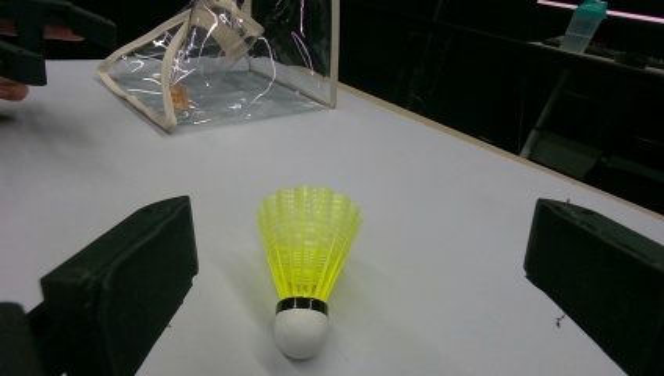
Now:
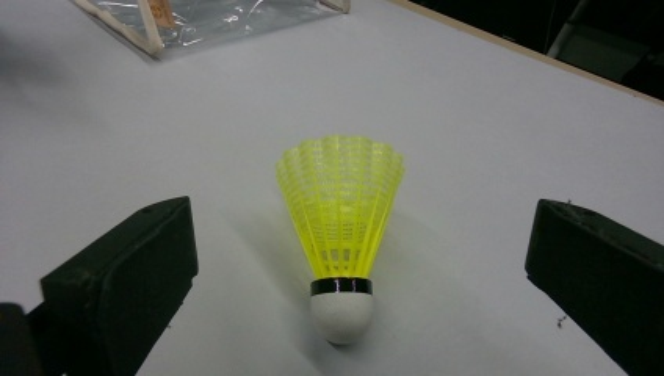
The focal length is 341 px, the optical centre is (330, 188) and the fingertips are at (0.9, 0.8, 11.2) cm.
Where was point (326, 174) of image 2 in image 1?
[295, 215]
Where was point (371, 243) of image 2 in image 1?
[329, 273]
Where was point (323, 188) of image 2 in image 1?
[292, 226]
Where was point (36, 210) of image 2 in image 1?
[49, 239]
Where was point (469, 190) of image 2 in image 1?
[422, 245]
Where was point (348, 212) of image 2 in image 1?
[310, 245]
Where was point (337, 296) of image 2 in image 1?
[296, 311]
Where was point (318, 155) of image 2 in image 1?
[290, 201]
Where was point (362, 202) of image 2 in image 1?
[322, 238]
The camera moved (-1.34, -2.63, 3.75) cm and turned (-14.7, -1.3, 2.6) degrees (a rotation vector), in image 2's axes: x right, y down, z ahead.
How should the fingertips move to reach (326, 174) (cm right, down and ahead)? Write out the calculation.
Same point in image 1: (295, 215)
Lens distortion: small
With the camera's turn undone = (295, 215) rotated by (14.7, 1.3, -2.6) degrees = (302, 128)
Shift in y = 128 − 174 = -46 px
Pixels from centre = 128 − 188 = -60 px
Depth = (focal length × move down − pixels from centre × move ahead) / shift = (341 × (-2.63) − (-60) × 3.75) / (-46) = (-896.83 − (-225)) / (-46) = -671.83 / (-46) = 14.6 cm
Right of the camera = (x − centre x) × depth / focal length = (326 − 330) × 14.6 / 341 = -0.2 cm
Down from the camera = (y − centre y) × depth / focal length = (174 − 188) × 14.6 / 341 = -0.6 cm
From the fingertips = (right, down, depth) − fingertips = (-0.2, -0.6, 14.6) − (0.9, 0.8, 11.2) = (-1.1, -1.4, 3.4) cm
Would the fingertips close on that exact spot? no
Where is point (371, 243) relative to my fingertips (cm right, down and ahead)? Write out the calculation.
Same point in image 1: (329, 273)
Lens distortion: small
With the camera's turn undone = (329, 273) rotated by (14.7, 1.3, -2.6) degrees = (338, 184)
Shift in y = 184 − 243 = -59 px
Pixels from centre = 184 − 188 = -4 px
Depth = (focal length × move down − pixels from centre × move ahead) / shift = (341 × (-2.63) − (-4) × 3.75) / (-59) = (-896.83 − (-15)) / (-59) = -881.83 / (-59) = 14.9 cm
Right of the camera = (x − centre x) × depth / focal length = (371 − 330) × 14.9 / 341 = 1.8 cm
Down from the camera = (y − centre y) × depth / focal length = (243 − 188) × 14.9 / 341 = 2.4 cm
From the fingertips = (right, down, depth) − fingertips = (1.8, 2.4, 14.9) − (0.9, 0.8, 11.2) = (0.9, 1.6, 3.7) cm
Would the fingertips close on that exact spot? no
